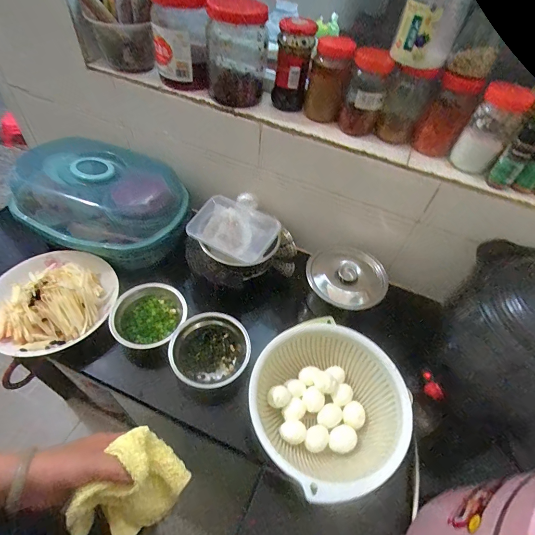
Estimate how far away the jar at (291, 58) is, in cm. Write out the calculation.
Edge pixels: (299, 17), (288, 111)
Actual size ~ 17.3 cm
Size in pixels = sqrt((299 - 288)**2 + (111 - 17)**2) = 95 px
Focal length ~ 330 px
Distance from the camera = focal length * actual size / size in pixels = 330 * 17.3 / 95 = 60.1 cm
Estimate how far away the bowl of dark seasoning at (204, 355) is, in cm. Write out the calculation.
Edge pixels: (167, 351), (251, 351)
Actual size ~ 14.8 cm
Size in pixels = 251 - 167 = 84 px
Distance from the camera = focal length * actual size / size in pixels = 330 * 14.8 / 84 = 58.1 cm
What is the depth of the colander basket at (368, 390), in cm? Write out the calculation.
Edge pixels: (330, 318), (330, 504)
Actual size ~ 28.5 cm
Size in pixels = 504 - 318 = 186 px
Distance from the camera = focal length * actual size / size in pixels = 330 * 28.5 / 186 = 50.6 cm
